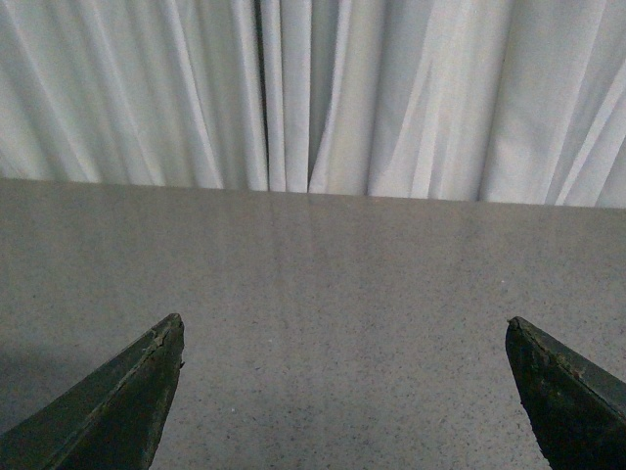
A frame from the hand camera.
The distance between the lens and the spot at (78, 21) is 0.599 meters.
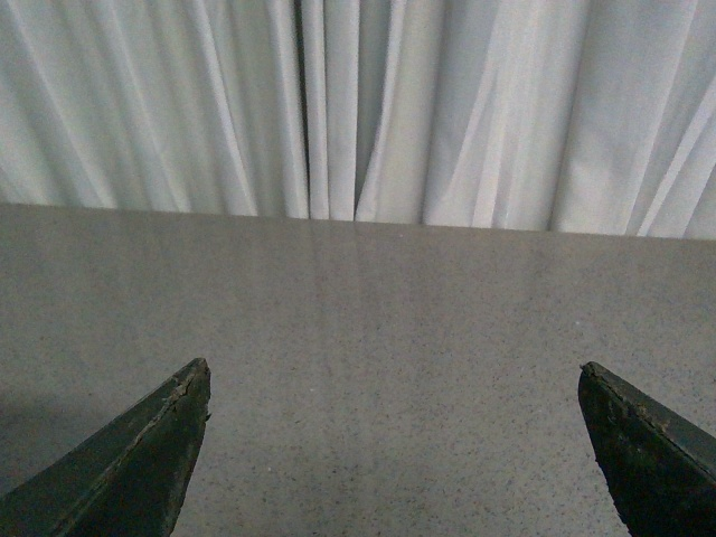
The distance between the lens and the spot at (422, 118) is 0.580 meters.
